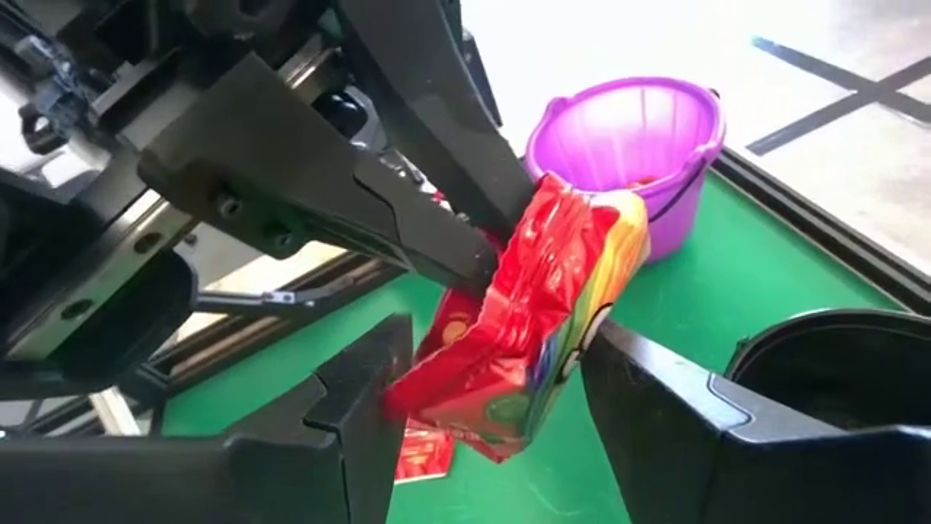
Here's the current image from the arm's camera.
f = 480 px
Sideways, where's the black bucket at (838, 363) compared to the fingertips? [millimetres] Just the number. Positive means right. 224
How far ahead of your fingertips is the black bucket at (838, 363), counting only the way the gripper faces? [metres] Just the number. 0.157
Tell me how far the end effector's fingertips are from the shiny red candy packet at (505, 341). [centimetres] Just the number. 2.9
